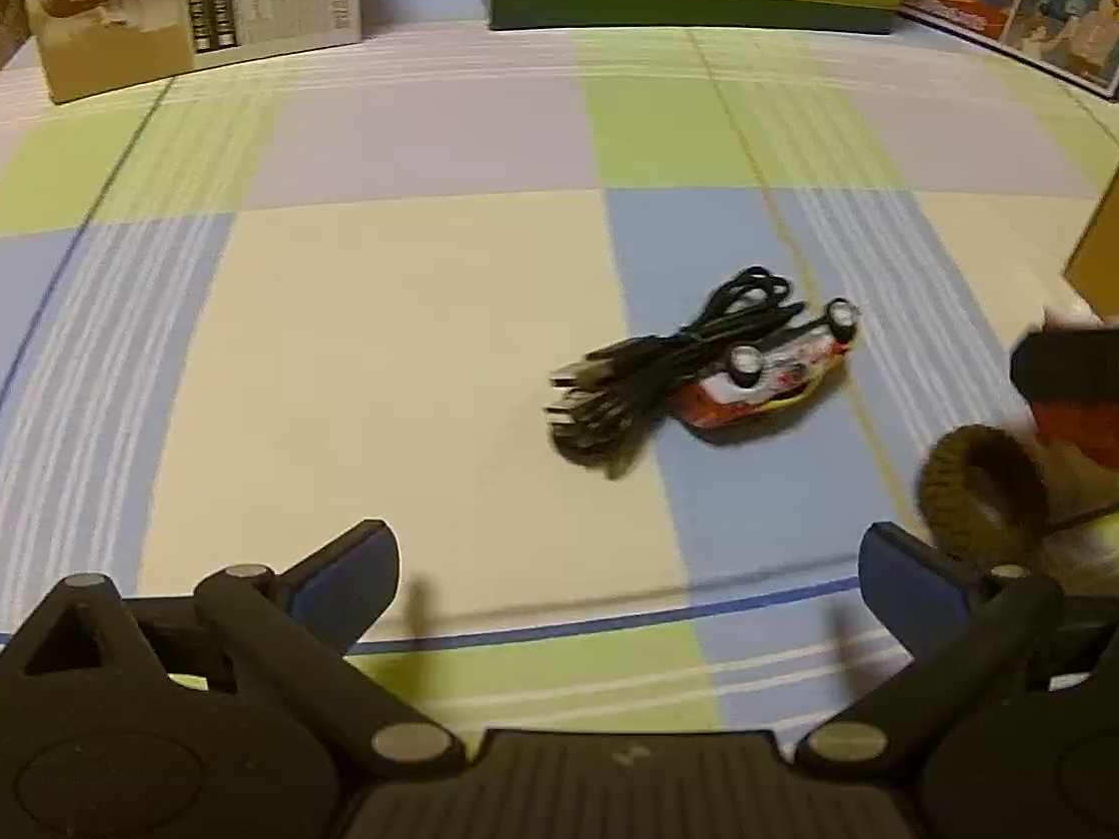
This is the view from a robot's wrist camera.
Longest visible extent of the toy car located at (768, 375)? Around 59 mm
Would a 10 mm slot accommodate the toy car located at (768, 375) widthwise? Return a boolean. False
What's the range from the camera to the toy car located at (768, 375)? Around 200 mm
